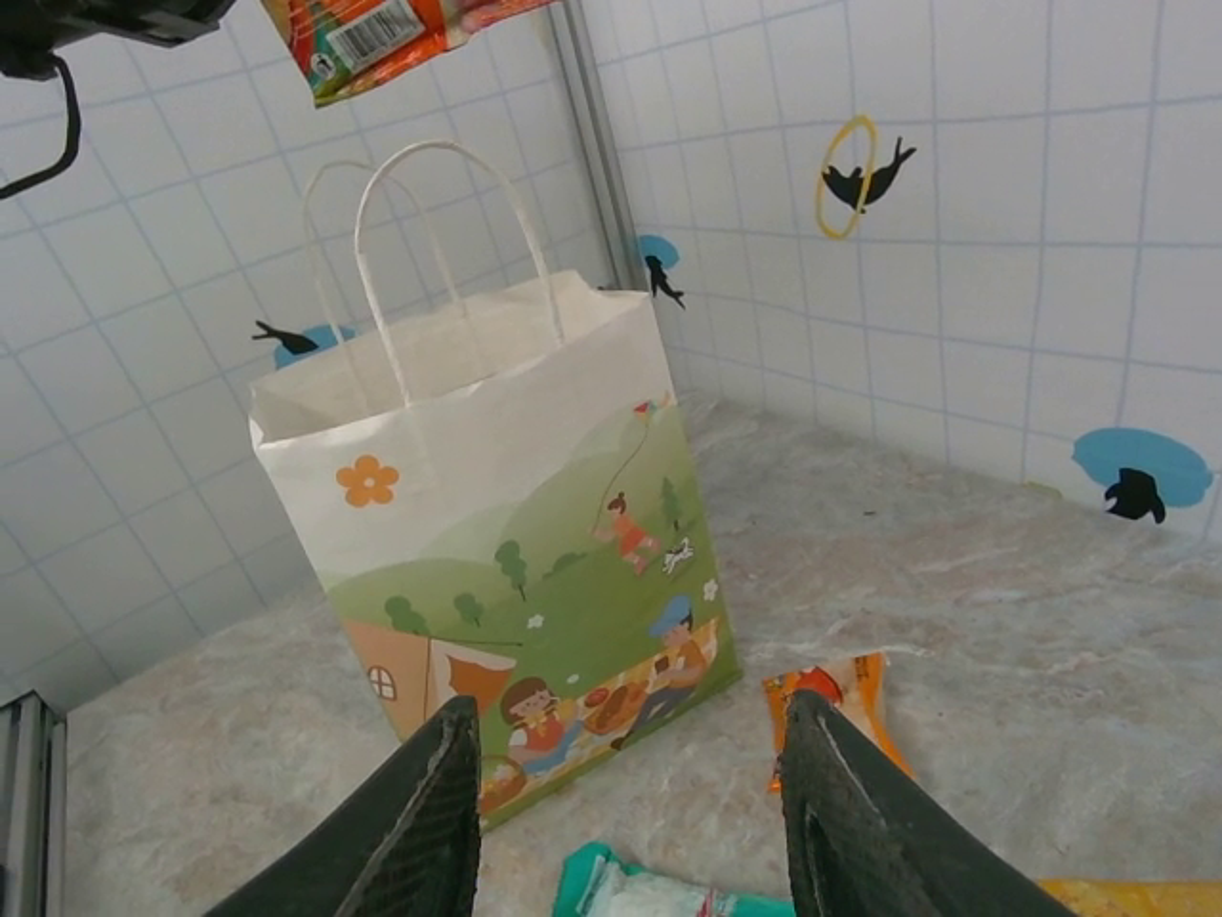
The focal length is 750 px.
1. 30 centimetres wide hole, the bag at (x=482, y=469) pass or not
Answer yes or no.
yes
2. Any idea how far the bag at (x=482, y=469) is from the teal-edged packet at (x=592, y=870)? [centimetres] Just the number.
21.1
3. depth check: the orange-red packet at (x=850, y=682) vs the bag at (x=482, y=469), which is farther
orange-red packet
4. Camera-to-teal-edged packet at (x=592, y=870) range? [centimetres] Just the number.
37.5
